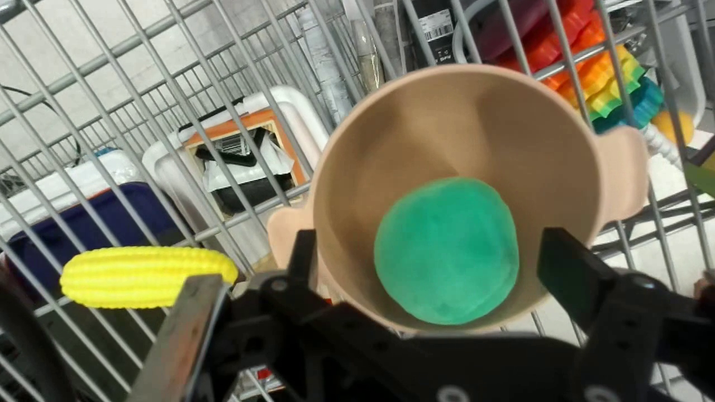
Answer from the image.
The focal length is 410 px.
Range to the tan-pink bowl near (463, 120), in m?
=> 0.188 m
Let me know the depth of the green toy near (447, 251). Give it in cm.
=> 18.4 cm
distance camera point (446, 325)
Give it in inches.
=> 7.8 in
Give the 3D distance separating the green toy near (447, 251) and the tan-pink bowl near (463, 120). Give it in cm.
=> 6.0 cm
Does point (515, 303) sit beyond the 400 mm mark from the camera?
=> no
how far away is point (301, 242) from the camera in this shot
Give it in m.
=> 0.143 m
